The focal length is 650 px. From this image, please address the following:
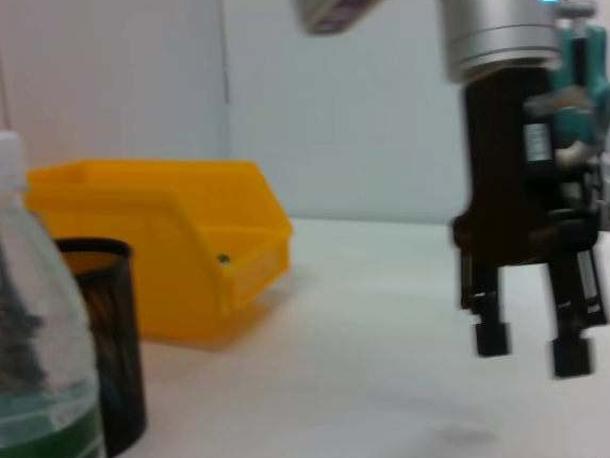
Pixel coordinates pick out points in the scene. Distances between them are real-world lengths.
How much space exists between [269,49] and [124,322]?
0.604 meters

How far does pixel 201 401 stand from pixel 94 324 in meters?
0.106

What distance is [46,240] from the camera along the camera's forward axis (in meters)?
0.226

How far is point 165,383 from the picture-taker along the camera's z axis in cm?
42.9

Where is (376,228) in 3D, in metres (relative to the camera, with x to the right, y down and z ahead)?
(0.093, -0.001, 0.847)

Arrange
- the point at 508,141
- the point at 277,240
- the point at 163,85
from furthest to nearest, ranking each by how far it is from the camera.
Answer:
1. the point at 163,85
2. the point at 277,240
3. the point at 508,141

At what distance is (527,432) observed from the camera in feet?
1.185

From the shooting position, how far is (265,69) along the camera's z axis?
880 millimetres

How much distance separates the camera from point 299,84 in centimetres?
87.2

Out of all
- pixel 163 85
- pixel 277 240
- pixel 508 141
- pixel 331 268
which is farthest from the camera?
pixel 163 85

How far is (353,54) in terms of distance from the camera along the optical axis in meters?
0.840

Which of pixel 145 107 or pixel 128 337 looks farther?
pixel 145 107

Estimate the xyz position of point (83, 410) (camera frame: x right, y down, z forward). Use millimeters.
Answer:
(-77, 63, 226)

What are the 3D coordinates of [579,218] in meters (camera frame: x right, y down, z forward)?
(0.130, -0.005, 0.313)

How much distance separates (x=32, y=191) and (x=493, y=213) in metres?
0.344

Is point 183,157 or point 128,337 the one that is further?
point 183,157

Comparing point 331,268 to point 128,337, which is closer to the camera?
point 128,337

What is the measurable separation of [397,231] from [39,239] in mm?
636

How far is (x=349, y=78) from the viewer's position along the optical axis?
0.850 meters

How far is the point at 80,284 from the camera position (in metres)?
0.317

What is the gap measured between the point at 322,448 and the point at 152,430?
0.099 metres

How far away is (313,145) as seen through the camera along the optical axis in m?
0.888
